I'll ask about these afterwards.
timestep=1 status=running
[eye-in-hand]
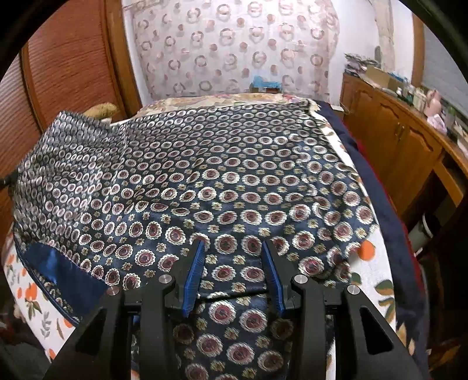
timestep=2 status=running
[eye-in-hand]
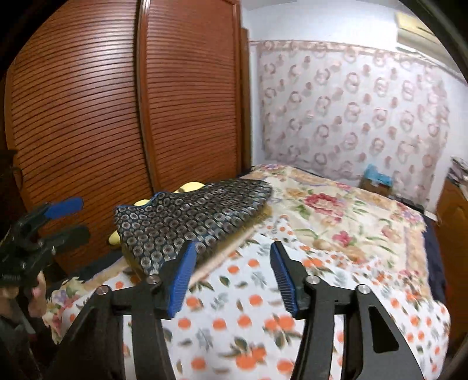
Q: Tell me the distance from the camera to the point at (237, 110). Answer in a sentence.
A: The distance from the camera to the point at (237, 110) comes out to 1260 mm.
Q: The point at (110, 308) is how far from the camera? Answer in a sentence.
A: From the viewpoint of this photo, the point at (110, 308) is 54 mm away.
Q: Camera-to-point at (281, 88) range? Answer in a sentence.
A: The depth at the point at (281, 88) is 1678 mm.
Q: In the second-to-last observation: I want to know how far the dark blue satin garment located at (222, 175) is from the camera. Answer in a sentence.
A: Along the camera's viewing axis, the dark blue satin garment located at (222, 175) is 183 mm out.
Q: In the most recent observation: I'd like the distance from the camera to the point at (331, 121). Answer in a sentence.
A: The distance from the camera to the point at (331, 121) is 1516 mm.
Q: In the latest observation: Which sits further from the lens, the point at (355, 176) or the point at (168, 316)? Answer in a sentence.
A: Looking at the point at (168, 316) and the point at (355, 176), the one further back is the point at (355, 176).
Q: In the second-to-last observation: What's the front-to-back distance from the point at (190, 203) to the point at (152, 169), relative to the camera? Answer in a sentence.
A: Along the optical axis, the point at (152, 169) is offset behind the point at (190, 203) by 39 mm.
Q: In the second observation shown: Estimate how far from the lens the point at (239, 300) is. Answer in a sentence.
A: The point at (239, 300) appears at a camera distance of 255 mm.
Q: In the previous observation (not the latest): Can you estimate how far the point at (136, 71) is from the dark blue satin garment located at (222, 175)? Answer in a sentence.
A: The vector from the dark blue satin garment located at (222, 175) to the point at (136, 71) has a length of 2297 mm.
